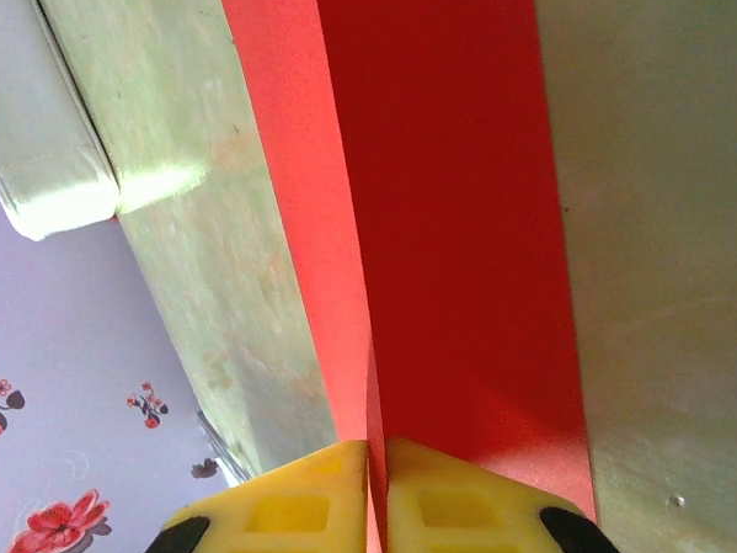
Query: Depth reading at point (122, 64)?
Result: Somewhere near 26.0 cm.
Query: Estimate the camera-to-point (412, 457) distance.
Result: I'd say 8.0 cm.
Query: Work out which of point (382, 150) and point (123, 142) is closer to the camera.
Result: Point (382, 150) sits closer.
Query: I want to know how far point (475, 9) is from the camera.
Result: Looks like 6.5 cm.
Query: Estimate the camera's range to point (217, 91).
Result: Close to 16.4 cm.
